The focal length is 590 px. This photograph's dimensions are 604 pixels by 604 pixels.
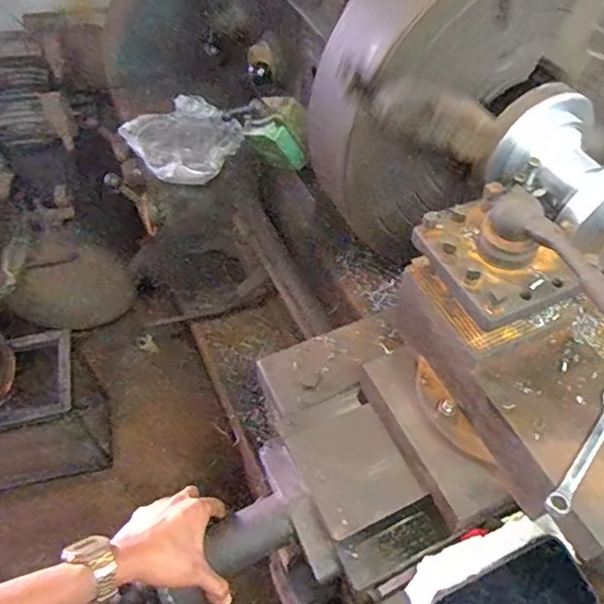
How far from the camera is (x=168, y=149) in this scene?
46.16 inches

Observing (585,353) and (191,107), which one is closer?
(585,353)

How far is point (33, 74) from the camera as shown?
59.05 inches

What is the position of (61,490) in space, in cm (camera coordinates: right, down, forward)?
(-60.9, 48.1, 156.8)

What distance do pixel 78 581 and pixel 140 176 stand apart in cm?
92.5

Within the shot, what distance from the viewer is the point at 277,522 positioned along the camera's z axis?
2.085 feet

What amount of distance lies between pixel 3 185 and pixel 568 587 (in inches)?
53.84

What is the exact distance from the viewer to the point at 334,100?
70.0 centimetres

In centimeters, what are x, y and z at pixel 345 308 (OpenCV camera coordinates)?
(7.9, 1.3, 105.0)

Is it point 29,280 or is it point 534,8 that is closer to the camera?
point 534,8

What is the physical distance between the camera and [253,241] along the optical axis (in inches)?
49.93

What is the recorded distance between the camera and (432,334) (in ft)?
2.120

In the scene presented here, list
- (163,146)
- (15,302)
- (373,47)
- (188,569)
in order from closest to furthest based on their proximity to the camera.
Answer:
(188,569)
(373,47)
(163,146)
(15,302)

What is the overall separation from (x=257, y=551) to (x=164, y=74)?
3.115 ft

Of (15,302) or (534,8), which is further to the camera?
(15,302)

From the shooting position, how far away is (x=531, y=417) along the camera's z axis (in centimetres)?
55.8

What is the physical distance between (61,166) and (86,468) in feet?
2.493

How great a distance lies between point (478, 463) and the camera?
2.062 ft

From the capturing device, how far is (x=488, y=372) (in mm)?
586

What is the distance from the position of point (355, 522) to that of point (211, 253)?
79.2 cm

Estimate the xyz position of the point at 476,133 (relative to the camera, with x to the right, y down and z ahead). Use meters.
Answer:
(0.207, -0.199, 0.685)

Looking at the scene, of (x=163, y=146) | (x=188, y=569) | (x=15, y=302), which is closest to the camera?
(x=188, y=569)

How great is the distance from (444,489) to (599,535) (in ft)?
0.507
